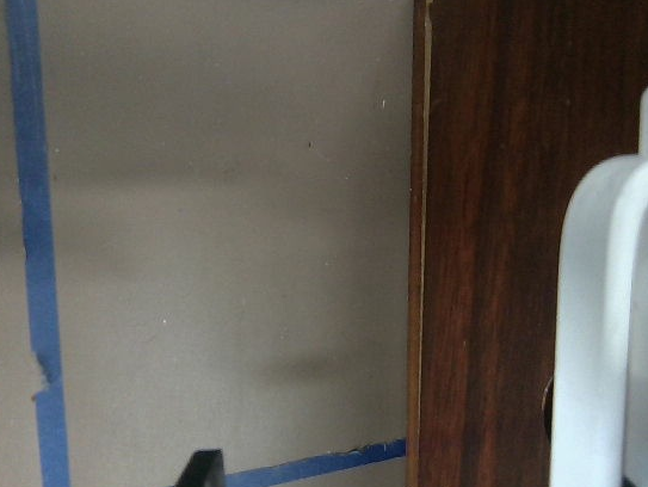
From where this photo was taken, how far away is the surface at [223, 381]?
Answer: 9.6 in
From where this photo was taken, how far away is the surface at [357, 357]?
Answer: 10.5 in
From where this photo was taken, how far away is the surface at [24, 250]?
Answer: 8.3 in
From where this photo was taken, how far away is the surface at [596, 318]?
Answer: 5.2 in
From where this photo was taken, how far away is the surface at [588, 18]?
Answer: 6.4 in
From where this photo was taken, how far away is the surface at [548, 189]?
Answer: 7.2 in
